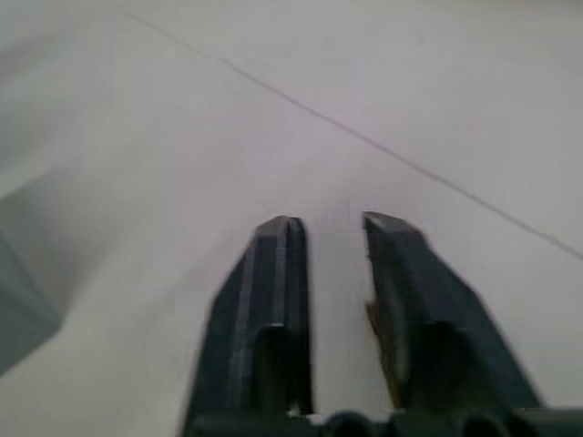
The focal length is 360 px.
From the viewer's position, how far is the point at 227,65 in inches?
10.51

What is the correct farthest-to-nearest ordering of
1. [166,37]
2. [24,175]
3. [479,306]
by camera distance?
[166,37]
[24,175]
[479,306]

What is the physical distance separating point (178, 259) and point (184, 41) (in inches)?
8.53

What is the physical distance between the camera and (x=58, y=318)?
0.14 meters

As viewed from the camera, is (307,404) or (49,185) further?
(49,185)

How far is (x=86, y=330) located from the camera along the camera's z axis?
138 mm

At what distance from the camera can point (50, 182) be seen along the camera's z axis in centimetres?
19.1

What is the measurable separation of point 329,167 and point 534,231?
10.3 centimetres

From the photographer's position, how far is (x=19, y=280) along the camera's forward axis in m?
0.15

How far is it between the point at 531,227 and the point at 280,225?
141 millimetres

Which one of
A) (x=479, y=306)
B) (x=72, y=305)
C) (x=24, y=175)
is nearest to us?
(x=479, y=306)

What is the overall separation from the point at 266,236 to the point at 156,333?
3.27 inches

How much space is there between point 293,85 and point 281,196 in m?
0.11

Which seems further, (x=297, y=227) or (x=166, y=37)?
(x=166, y=37)

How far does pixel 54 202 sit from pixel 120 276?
2.57 inches

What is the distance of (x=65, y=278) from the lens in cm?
15.3

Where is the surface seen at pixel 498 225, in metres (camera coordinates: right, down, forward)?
(0.097, 0.004, 0.166)

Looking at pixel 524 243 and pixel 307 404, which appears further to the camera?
pixel 524 243

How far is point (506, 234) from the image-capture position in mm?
163

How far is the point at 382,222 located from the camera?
84 millimetres

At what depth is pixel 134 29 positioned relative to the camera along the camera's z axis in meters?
0.31

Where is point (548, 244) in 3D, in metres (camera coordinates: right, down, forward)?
(0.117, 0.013, 0.160)

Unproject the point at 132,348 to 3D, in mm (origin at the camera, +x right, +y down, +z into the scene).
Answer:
(-60, 49, 132)
